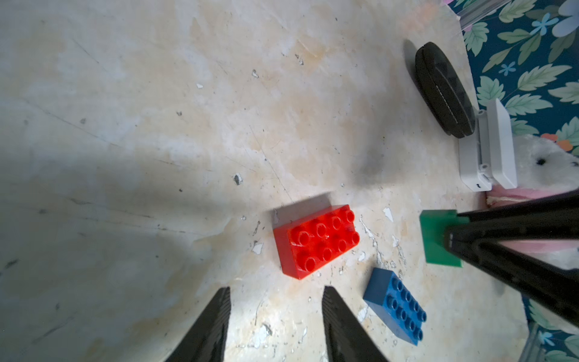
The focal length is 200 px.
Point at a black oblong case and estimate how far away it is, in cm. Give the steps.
Pixel: (444, 91)
Endpoints: (419, 49), (468, 135)
Size in the image = sqrt((468 - 419)**2 + (135 - 49)**2) = 99 px
Real size ~ 16.0 cm
Distance from the camera = focal length * real size / size in the image = 200 * 16.0 / 99 = 32.3 cm
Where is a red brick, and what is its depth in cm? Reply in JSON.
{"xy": [315, 242], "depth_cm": 13.9}
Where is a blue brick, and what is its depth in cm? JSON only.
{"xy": [395, 308], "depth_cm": 17.1}
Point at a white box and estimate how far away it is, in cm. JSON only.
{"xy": [489, 150], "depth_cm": 35.1}
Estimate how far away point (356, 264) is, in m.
0.185
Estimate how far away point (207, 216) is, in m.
0.125
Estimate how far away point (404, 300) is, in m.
0.180
